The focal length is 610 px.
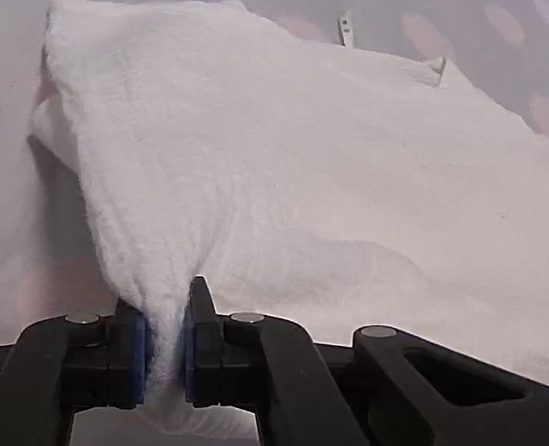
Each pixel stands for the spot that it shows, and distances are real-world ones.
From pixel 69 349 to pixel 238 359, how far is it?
0.029 m

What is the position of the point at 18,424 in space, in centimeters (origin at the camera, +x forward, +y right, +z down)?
(6.8, -3.1, 2.6)

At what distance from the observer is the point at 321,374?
89 mm

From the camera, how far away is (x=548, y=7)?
0.841 meters

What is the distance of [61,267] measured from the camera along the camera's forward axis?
0.291 metres

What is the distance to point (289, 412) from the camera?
0.253 ft

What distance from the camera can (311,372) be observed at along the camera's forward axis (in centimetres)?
9.0

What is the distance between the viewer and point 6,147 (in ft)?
1.003

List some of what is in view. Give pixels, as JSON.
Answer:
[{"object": "white towel", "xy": [327, 167]}]

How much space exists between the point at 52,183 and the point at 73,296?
0.217ft

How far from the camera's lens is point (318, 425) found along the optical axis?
0.245 ft

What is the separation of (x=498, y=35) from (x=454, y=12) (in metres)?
0.074

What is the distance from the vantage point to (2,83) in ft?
1.057

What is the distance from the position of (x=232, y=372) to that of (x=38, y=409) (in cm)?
3.8

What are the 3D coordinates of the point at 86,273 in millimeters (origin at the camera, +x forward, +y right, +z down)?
(296, -94, 27)
